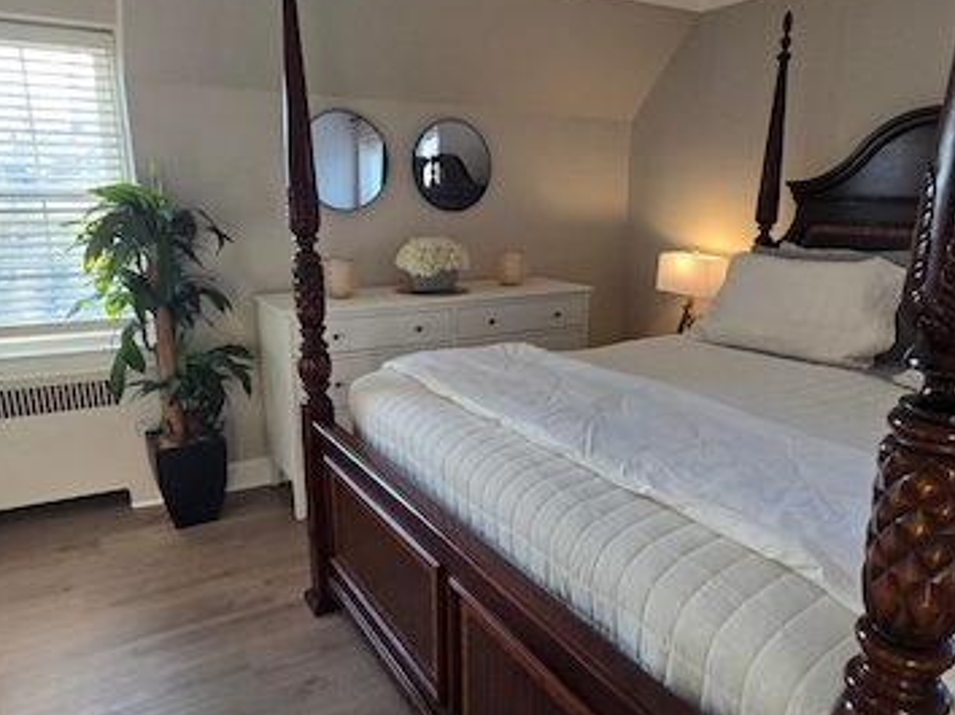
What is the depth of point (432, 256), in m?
3.348
